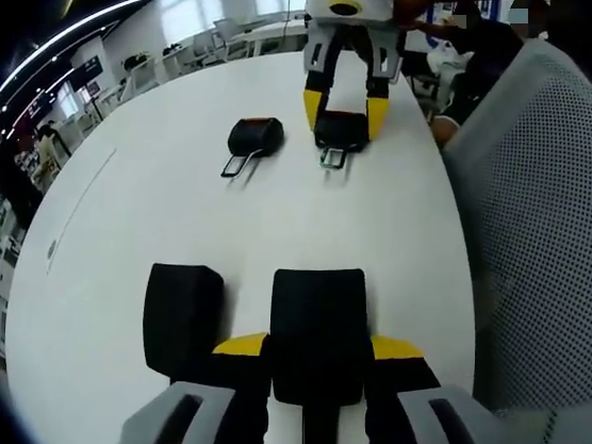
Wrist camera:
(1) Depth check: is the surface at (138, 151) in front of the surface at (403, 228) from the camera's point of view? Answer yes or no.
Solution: no
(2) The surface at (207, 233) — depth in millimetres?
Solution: 185 millimetres
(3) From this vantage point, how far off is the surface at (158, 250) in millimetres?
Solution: 183 millimetres
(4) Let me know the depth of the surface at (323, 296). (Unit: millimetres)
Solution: 108 millimetres
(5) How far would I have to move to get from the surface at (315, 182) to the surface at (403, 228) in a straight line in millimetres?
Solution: 85 millimetres
